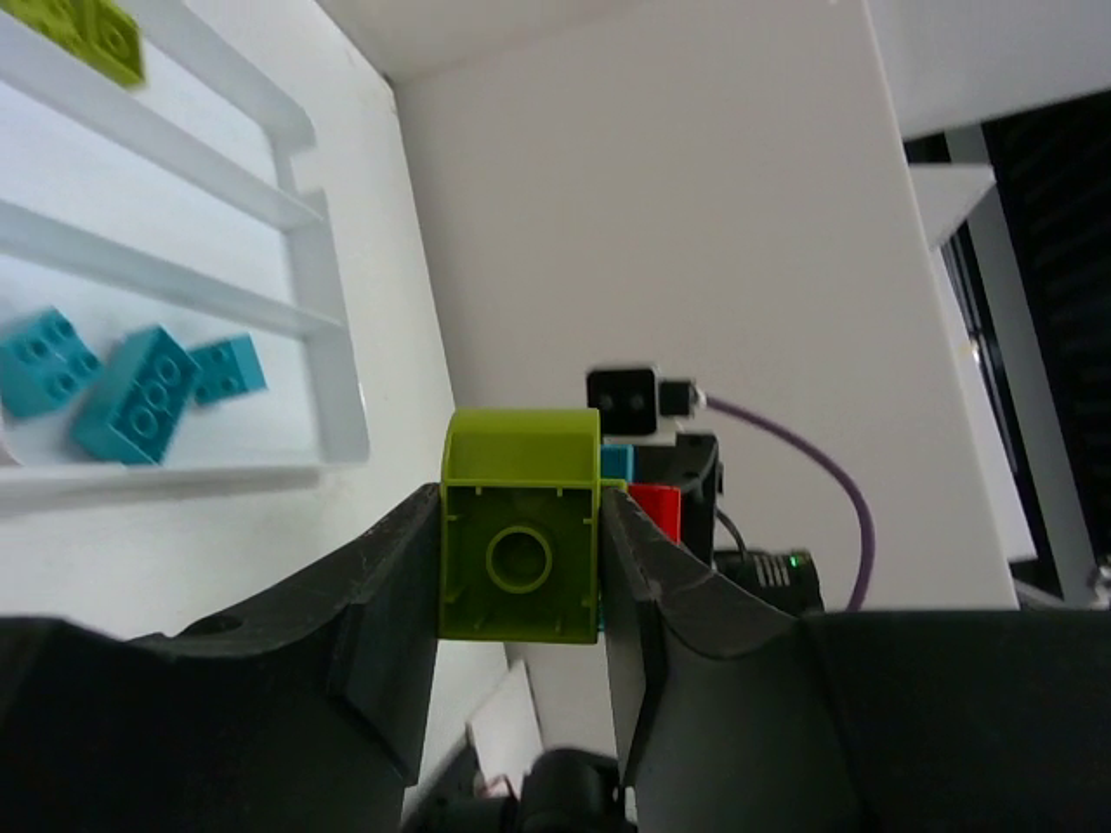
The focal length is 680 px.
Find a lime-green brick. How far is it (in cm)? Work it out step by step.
Position in the image: (518, 485)
Edges: (518, 638), (521, 411)
Size in pixels = √((521 − 518)² + (638 − 411)²) = 227 px
Physical size ≈ 4.6 cm
Depth = focal length × physical size ÷ size in pixels = 680 × 4.6 ÷ 227 = 13.8 cm
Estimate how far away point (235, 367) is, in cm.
35.3
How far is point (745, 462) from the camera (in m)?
0.763
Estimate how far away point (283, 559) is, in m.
0.412
